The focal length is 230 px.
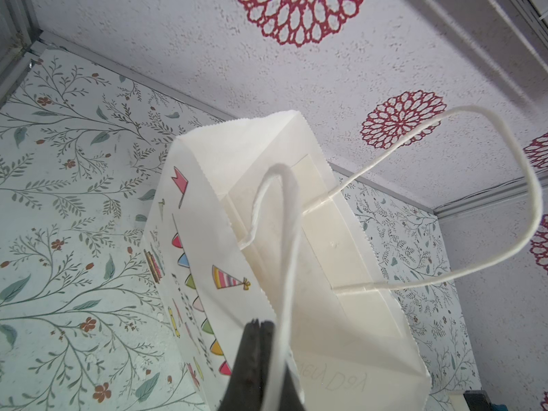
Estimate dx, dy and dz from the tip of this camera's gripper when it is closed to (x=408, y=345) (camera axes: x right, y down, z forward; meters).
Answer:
(0.120, 0.060, 0.108)

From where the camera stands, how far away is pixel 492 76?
454 mm

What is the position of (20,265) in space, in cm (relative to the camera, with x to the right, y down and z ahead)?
(-31.3, 6.9, 26.2)

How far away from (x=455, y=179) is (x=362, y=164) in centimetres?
29.7

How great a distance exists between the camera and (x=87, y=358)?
10.52 inches

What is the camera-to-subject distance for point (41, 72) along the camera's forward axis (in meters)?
0.34

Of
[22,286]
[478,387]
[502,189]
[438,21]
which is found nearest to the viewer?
[22,286]

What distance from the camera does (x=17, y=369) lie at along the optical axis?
23.5cm

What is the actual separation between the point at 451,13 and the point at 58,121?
0.63 m

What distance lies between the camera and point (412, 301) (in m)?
0.62

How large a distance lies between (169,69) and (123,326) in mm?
437

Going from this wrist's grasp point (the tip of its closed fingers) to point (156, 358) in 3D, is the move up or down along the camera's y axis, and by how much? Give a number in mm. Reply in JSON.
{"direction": "down", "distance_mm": 144}

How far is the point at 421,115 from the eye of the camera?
0.54m

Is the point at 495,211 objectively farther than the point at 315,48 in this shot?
Yes

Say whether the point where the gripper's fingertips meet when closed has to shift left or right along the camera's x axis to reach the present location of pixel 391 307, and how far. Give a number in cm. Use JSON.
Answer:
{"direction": "right", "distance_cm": 10.8}

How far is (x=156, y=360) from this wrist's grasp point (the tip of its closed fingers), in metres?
0.30

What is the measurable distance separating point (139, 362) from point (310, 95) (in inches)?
20.72

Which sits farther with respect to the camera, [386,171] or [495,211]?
[495,211]

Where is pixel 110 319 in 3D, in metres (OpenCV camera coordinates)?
(-0.217, 0.141, 0.290)

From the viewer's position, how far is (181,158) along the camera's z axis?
5.90 inches

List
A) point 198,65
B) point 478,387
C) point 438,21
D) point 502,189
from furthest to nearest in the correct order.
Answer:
point 502,189
point 478,387
point 198,65
point 438,21

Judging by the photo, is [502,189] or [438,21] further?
[502,189]

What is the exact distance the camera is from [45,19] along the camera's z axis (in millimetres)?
373

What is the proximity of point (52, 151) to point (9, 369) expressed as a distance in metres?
0.26

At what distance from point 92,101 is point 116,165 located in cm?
12.0

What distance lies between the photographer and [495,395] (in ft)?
2.18

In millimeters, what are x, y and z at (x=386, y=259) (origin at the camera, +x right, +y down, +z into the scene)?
(293, 132, 625)
